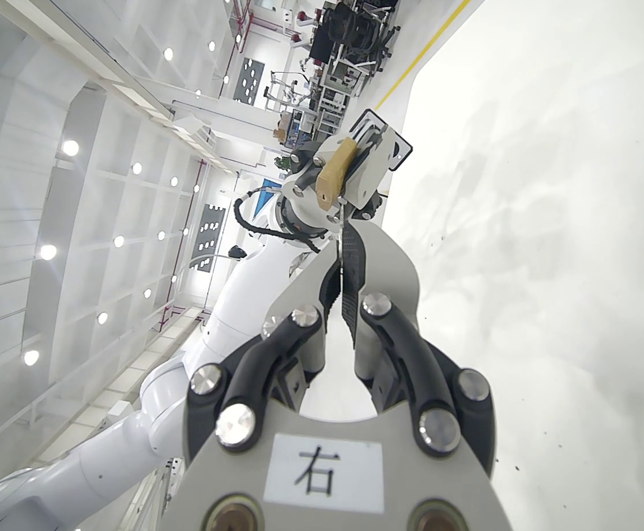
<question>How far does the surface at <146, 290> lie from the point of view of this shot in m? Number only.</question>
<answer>5.64</answer>
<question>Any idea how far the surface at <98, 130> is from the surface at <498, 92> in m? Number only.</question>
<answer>4.80</answer>
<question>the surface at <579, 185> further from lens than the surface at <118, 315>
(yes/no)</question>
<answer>No</answer>
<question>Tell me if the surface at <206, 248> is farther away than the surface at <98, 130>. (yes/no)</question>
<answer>Yes</answer>
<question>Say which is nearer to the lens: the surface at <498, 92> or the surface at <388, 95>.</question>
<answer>surface at <498, 92></answer>
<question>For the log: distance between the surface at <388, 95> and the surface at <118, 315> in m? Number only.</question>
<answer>5.70</answer>
